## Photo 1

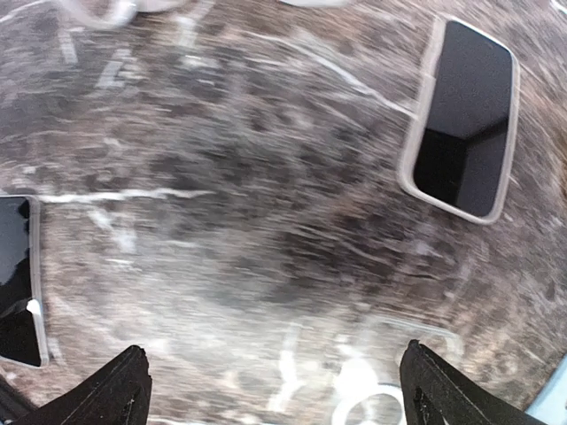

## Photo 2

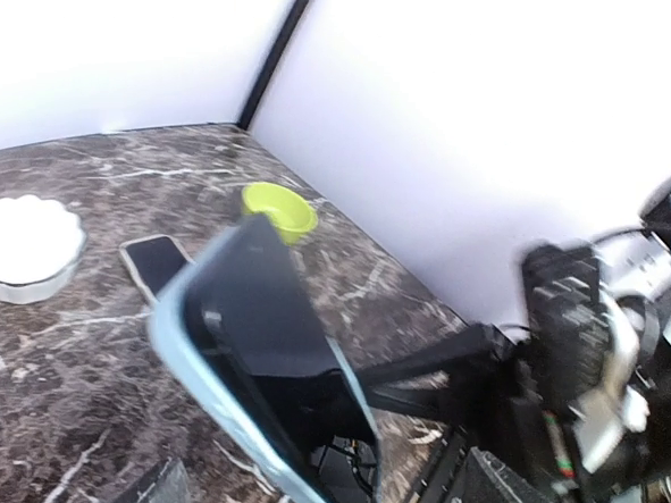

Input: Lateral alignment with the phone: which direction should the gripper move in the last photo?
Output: left
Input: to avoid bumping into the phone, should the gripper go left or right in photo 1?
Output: left
